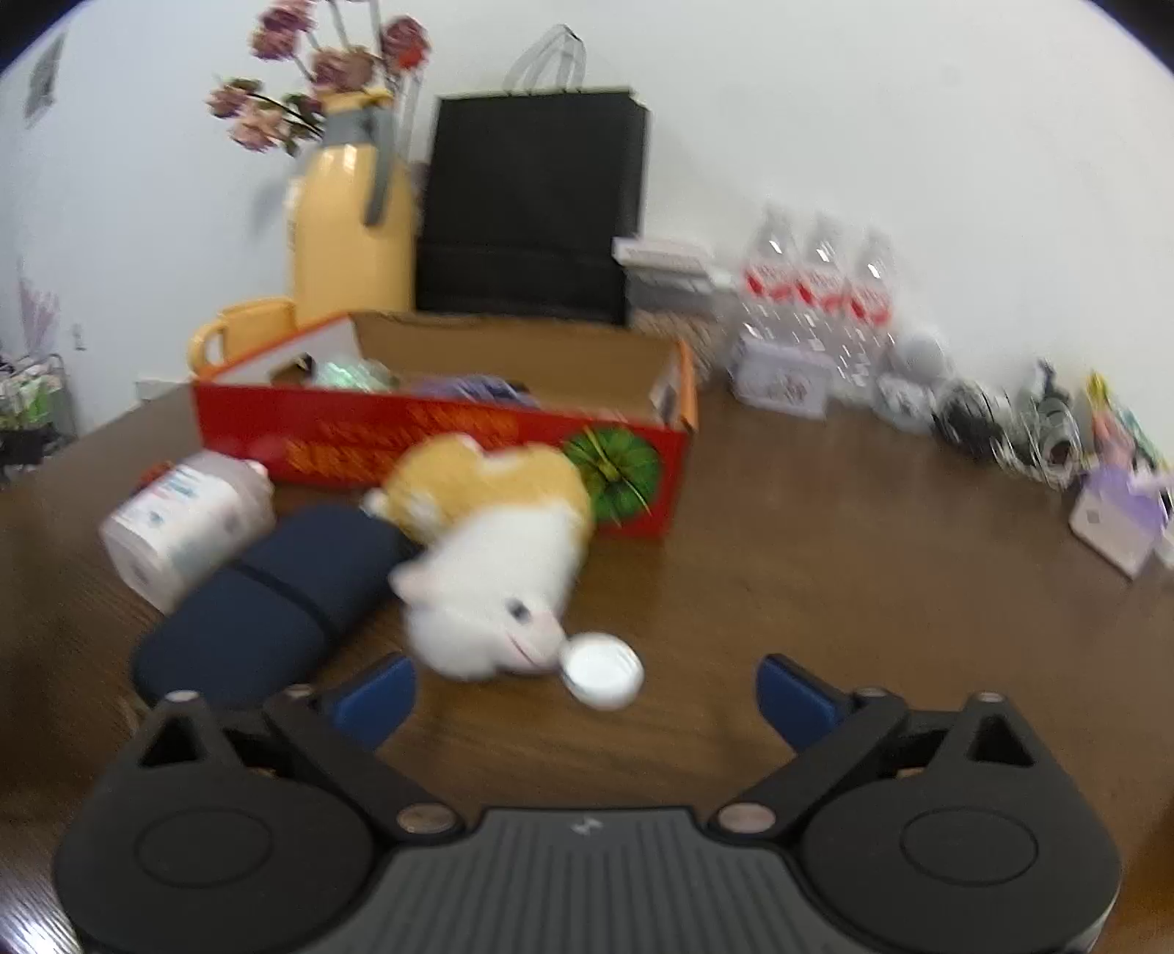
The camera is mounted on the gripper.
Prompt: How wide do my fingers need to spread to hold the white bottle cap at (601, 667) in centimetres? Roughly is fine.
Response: 3 centimetres

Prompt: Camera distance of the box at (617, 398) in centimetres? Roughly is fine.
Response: 50 centimetres

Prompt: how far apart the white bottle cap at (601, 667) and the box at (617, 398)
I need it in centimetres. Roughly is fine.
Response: 34 centimetres

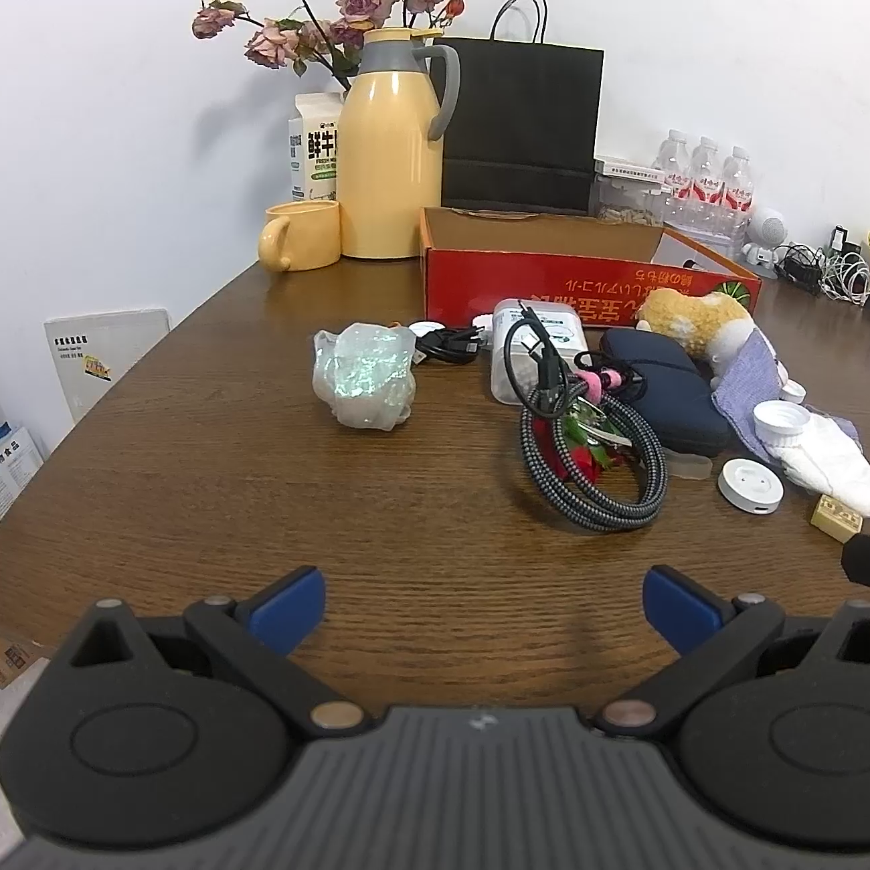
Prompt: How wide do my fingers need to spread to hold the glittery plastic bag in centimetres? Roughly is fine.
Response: 6 centimetres

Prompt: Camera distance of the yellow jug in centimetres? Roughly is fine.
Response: 50 centimetres

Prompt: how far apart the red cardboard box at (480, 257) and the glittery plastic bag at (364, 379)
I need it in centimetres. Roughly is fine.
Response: 18 centimetres

